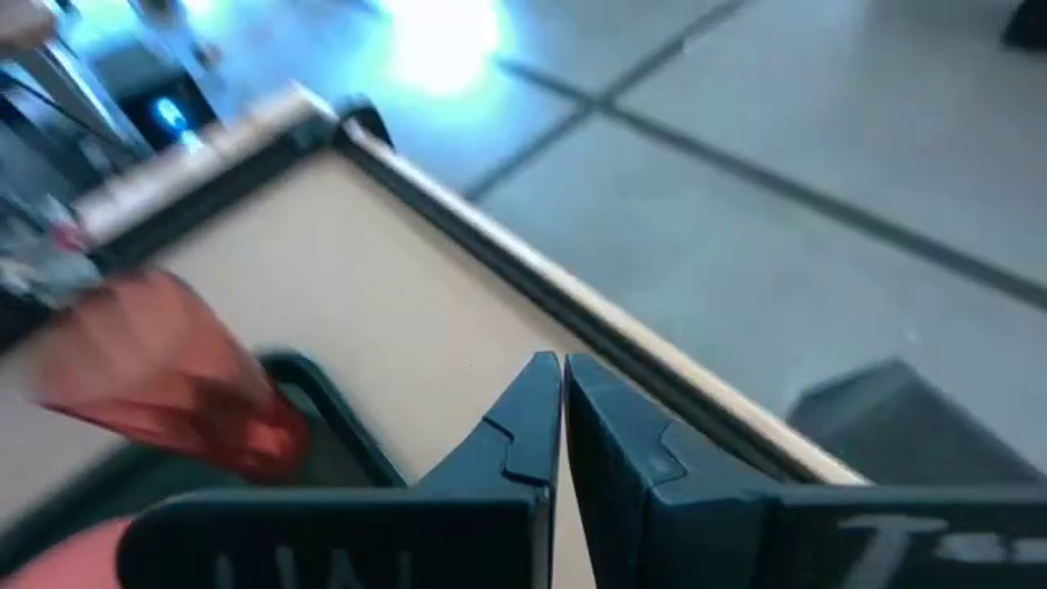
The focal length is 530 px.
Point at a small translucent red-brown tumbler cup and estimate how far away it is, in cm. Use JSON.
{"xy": [148, 370], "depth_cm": 29.8}
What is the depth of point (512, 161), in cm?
204.3
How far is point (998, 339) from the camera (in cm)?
124.7
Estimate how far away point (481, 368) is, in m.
0.434
